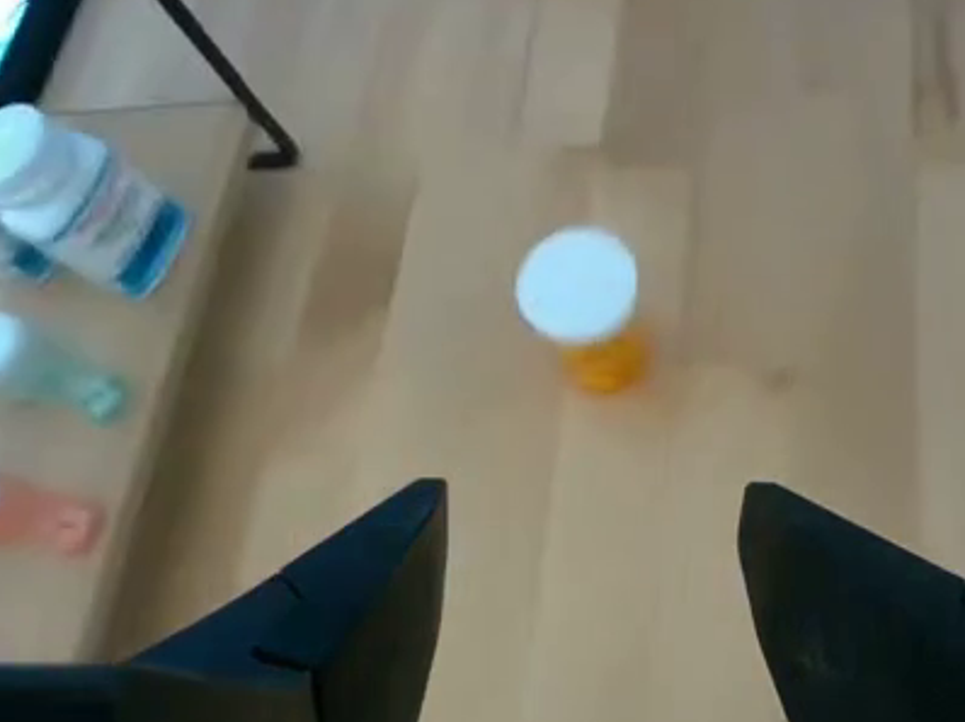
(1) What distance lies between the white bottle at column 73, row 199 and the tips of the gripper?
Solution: 12.1in.
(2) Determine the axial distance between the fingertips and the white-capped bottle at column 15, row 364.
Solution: 7.5in.
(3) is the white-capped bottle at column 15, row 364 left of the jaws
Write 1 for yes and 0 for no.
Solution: 1
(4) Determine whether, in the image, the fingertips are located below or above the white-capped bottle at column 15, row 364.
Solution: Below.
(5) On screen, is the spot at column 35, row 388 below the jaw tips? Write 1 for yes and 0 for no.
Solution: 0.
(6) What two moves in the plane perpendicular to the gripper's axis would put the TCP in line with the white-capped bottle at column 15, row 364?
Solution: Left 8.3in, down 1.6in.
